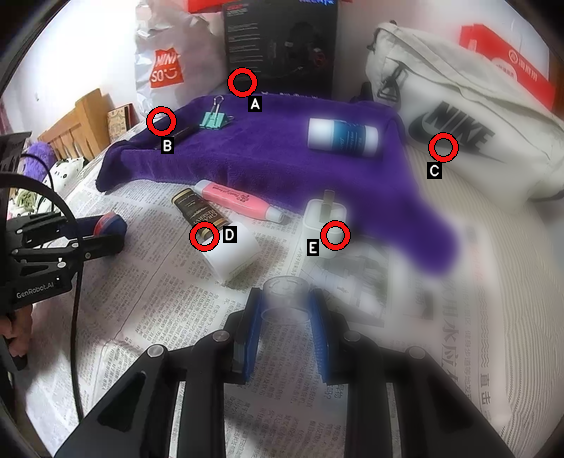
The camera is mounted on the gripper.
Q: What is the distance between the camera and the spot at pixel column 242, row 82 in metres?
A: about 0.339 meters
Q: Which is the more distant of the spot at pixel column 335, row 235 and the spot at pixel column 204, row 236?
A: the spot at pixel column 204, row 236
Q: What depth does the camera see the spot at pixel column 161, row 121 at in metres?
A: about 0.254 meters
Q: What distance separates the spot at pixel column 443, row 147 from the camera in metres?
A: about 0.215 meters
